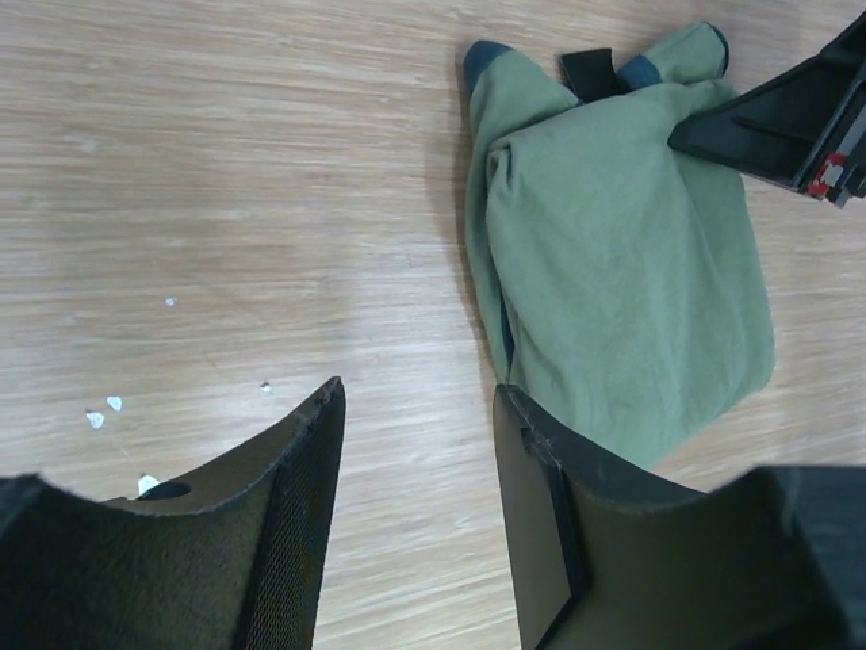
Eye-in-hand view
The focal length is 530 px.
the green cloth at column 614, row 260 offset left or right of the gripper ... 11 centimeters right.
